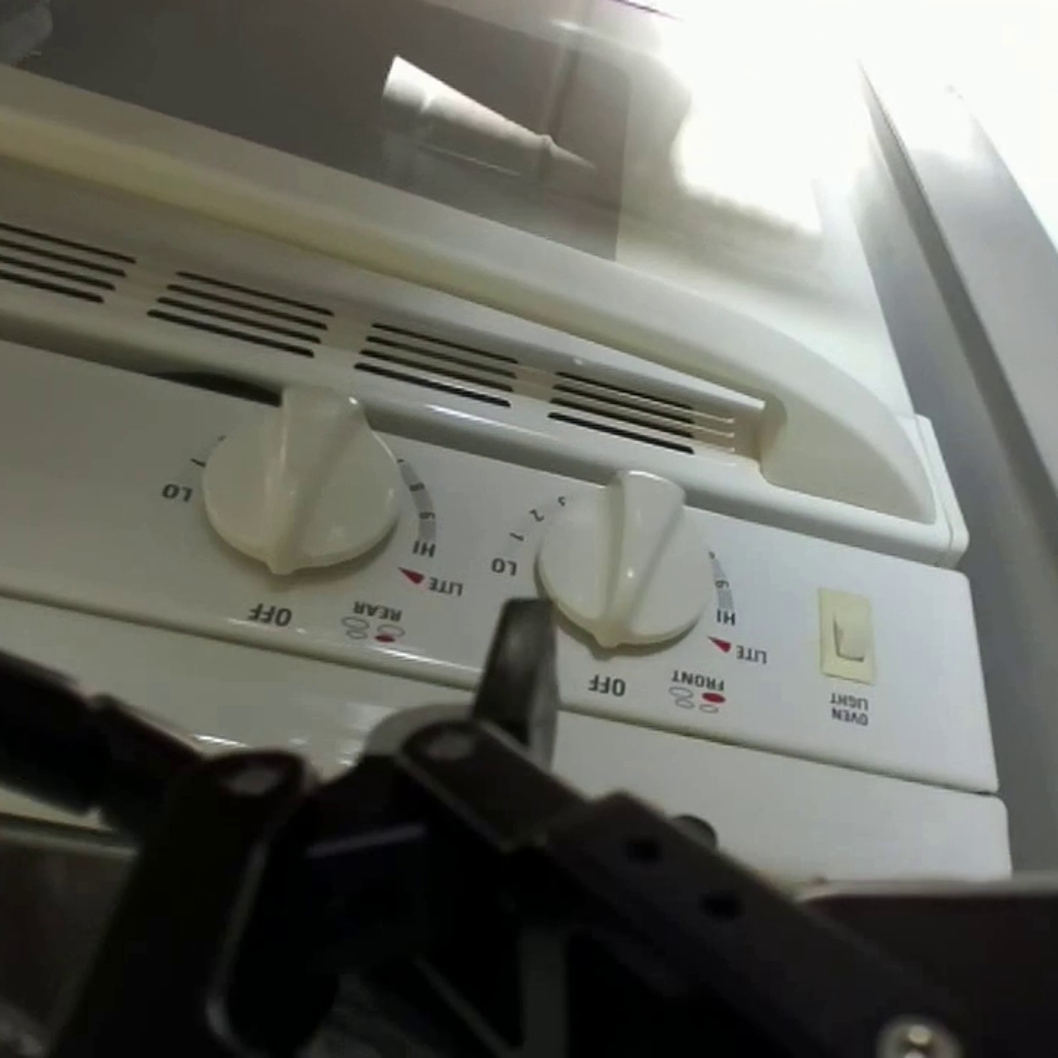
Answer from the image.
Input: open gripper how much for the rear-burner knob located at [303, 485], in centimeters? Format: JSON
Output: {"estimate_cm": 5.0}
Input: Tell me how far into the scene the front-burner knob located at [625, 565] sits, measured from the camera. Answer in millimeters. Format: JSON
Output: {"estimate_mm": 294}
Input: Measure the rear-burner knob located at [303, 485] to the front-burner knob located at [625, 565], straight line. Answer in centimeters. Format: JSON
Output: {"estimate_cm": 8.7}
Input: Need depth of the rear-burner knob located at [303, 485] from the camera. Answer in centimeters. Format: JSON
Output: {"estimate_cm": 27.7}
